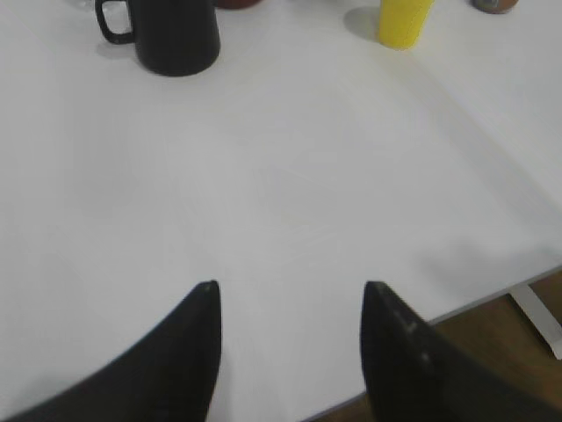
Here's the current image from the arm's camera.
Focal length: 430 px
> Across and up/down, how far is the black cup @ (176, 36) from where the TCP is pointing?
Left: 4 in / up: 3 in.
